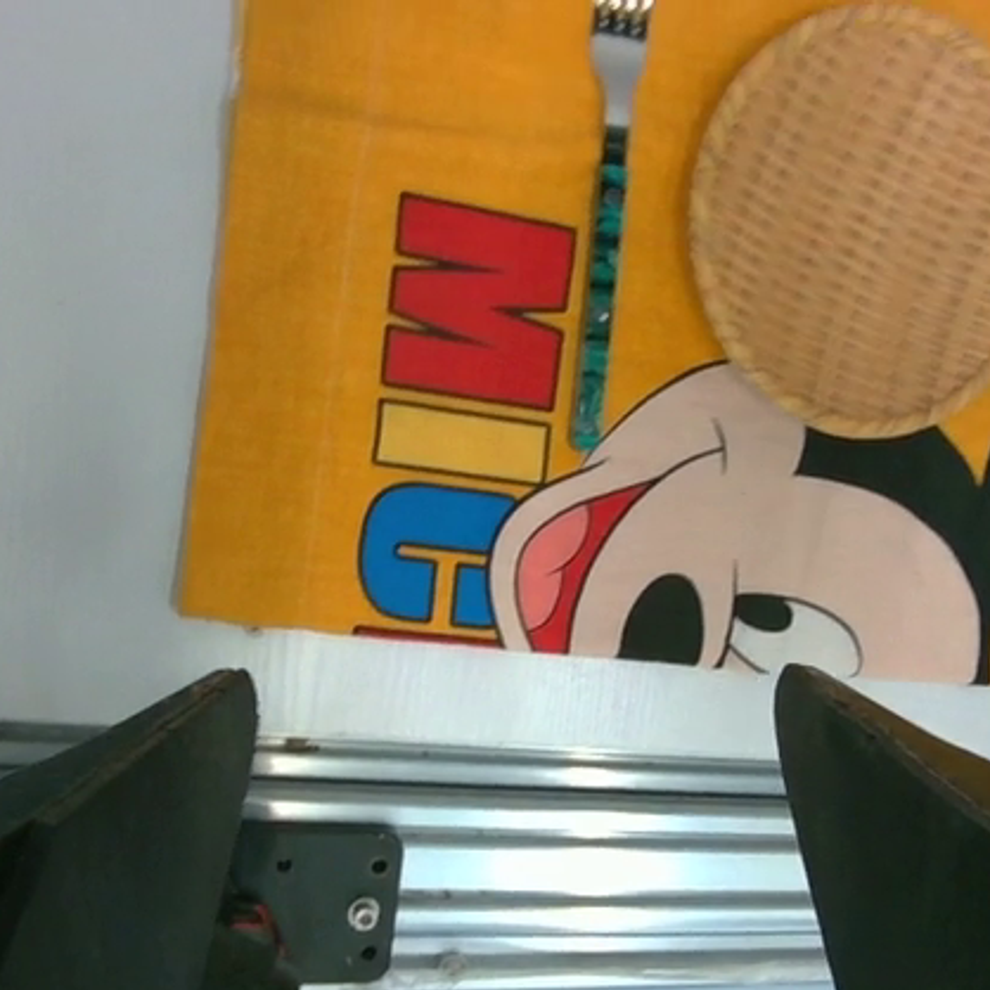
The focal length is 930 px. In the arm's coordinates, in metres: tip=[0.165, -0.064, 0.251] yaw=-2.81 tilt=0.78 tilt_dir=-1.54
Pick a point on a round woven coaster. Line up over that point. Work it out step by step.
Round woven coaster: pixel (870, 195)
Going straight down, the gripper lands at: (355, 540)
Offset right in the picture ~ 0.231 m
Offset up in the picture ~ 0.149 m
Picture right, in the arm's axes = (cos(yaw), sin(yaw)) = (cos(-2.81), sin(-2.81)) = (-0.946, -0.326)
Picture up, in the arm's axes = (-sin(yaw), cos(yaw)) = (0.326, -0.946)
Move = offset right * picture right + offset up * picture up = 0.231 * (-0.946, -0.326) + 0.149 * (0.326, -0.946) = (-0.170, -0.216) m
Target = tip + move = (0.165, -0.064) + (-0.170, -0.216) = (-0.005, -0.280) m
Length of the move = sqrt((-0.170)**2 + (-0.216)**2) = 0.275 m
Lined up before the move (within 0.02 m)? 0.275 >= 0.02, so no
